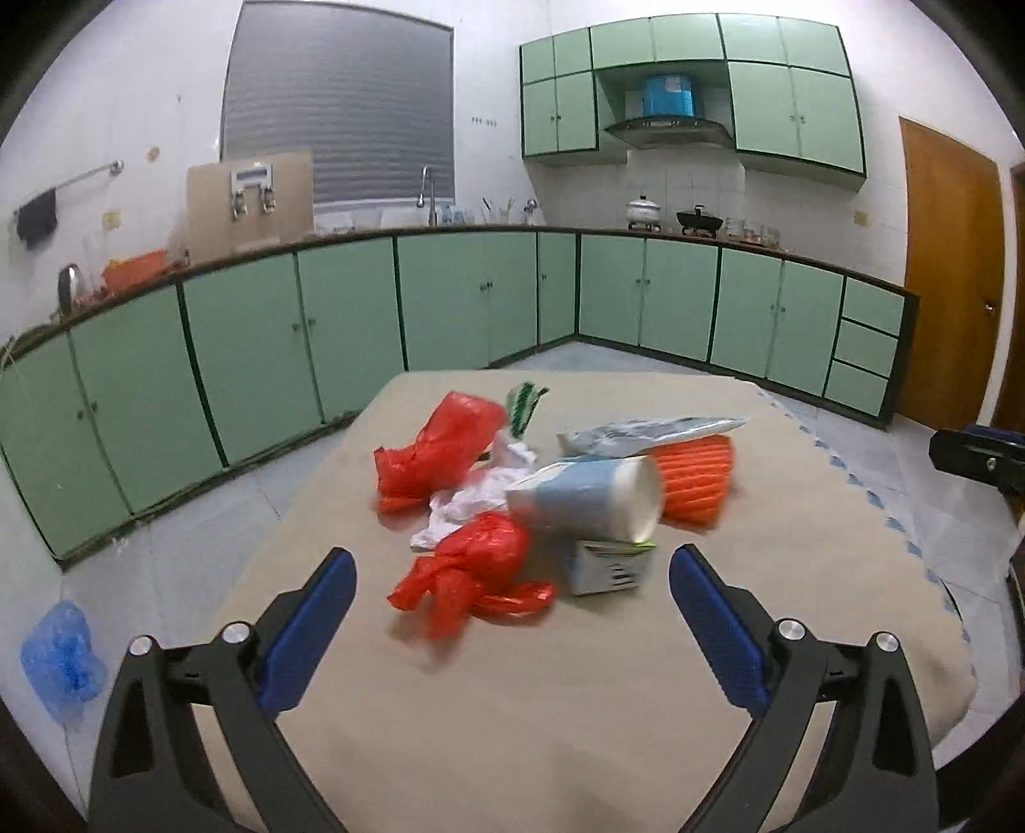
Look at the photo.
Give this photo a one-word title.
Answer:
Kitchen
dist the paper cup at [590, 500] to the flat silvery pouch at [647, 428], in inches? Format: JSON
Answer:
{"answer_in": 4.9}
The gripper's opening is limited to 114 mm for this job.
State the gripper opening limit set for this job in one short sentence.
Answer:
The gripper opening is limited to 114 mm.
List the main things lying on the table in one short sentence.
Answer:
The table holds red plastic bags, a crumpled white item, a green-and-white wrapper, a paper cup, a small box, a silvery pouch and a ridged orange item.
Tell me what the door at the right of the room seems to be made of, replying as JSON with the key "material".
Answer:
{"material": "wood"}
